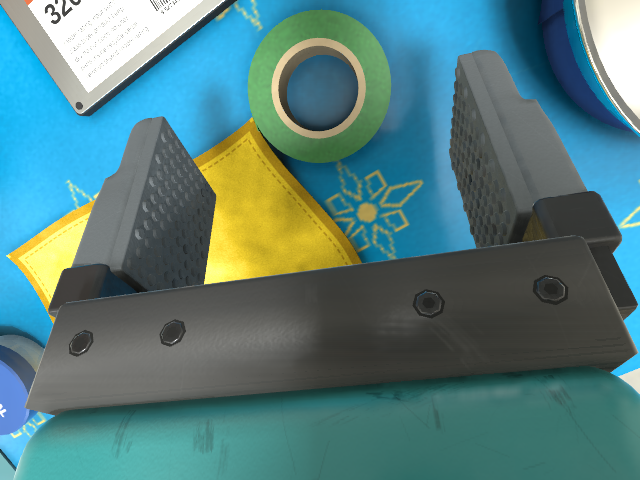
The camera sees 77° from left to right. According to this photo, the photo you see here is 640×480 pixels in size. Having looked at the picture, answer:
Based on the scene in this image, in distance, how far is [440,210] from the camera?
19.9 centimetres

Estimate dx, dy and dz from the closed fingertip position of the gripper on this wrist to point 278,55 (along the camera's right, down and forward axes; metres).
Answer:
(-0.017, -0.046, 0.045)

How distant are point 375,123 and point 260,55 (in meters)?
0.057

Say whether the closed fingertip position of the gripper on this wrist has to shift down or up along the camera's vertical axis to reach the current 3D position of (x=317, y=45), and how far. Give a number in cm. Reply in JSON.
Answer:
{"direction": "up", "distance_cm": 4.9}

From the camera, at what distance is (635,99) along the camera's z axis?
14.5 centimetres

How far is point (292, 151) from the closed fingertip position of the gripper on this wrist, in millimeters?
56

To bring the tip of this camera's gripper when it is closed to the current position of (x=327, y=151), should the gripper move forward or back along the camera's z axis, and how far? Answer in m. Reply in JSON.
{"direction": "forward", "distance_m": 0.052}

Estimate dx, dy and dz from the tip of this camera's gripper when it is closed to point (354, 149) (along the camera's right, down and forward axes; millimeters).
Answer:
(16, -7, 51)

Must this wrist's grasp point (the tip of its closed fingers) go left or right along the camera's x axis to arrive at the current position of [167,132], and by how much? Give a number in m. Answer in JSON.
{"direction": "left", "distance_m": 0.044}

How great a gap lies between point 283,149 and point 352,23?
0.193 ft

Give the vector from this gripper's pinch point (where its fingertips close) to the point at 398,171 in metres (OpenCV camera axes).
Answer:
(0.039, -0.001, 0.069)

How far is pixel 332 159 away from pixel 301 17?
59 millimetres

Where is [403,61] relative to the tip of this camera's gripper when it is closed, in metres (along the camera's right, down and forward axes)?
(0.039, -0.049, 0.057)

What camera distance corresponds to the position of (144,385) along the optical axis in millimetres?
65

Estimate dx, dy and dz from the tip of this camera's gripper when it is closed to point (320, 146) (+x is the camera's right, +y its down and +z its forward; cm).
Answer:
(0.1, -0.9, 5.2)

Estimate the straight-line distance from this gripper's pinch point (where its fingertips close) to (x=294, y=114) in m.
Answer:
0.075

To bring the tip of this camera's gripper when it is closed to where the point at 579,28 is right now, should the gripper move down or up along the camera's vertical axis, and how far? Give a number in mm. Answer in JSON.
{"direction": "up", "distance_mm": 28}

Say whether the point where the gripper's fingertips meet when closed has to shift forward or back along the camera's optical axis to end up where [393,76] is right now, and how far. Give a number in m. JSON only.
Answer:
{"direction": "forward", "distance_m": 0.059}

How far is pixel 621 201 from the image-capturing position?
18.9 centimetres

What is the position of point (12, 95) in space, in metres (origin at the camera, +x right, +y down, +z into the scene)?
(-0.159, -0.075, 0.210)
